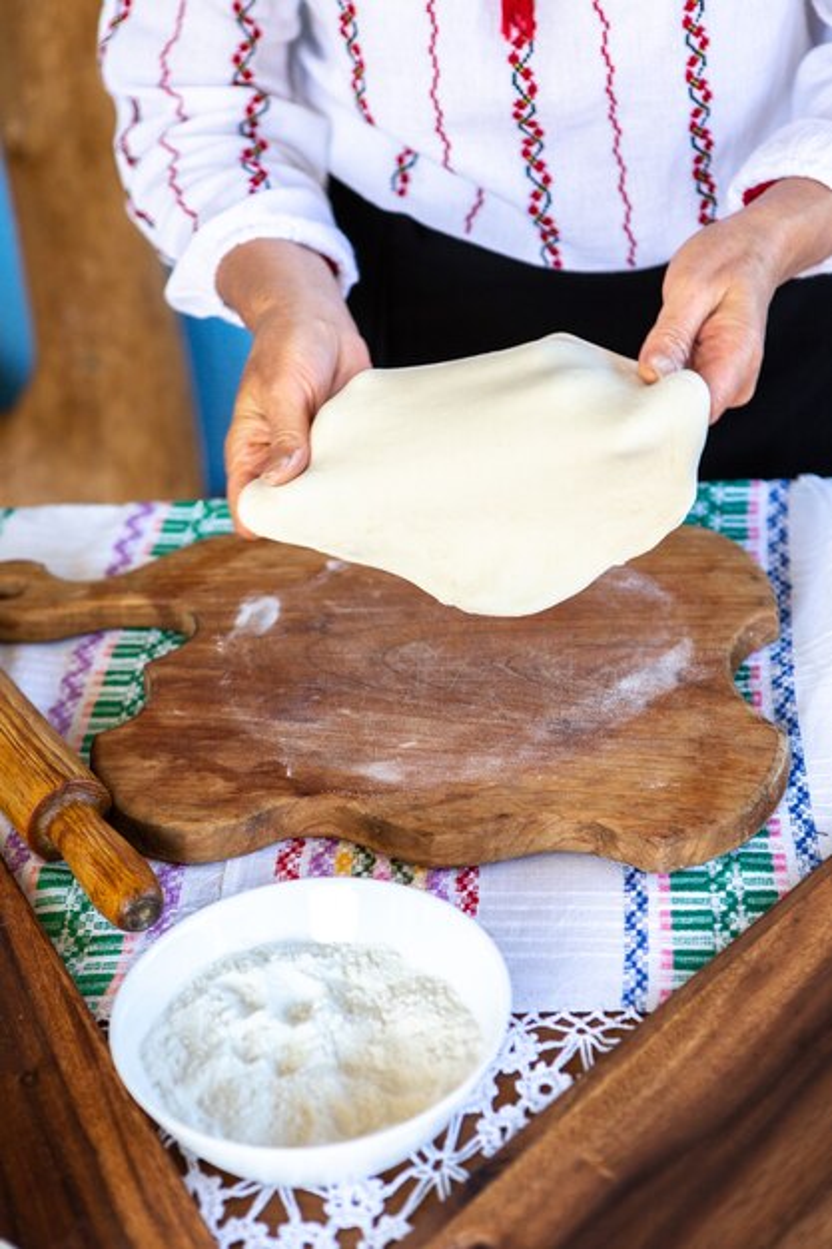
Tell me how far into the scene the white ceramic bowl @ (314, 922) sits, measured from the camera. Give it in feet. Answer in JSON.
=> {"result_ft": 3.7}
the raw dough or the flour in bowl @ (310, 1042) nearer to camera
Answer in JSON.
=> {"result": "flour in bowl"}
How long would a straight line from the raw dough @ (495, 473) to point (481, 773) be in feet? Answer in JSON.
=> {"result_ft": 0.5}
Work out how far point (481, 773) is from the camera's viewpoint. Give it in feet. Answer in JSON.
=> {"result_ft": 4.0}
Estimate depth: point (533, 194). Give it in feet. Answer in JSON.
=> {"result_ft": 4.8}
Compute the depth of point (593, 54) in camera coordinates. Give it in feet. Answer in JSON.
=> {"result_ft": 4.5}
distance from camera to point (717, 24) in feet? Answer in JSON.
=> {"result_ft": 4.5}
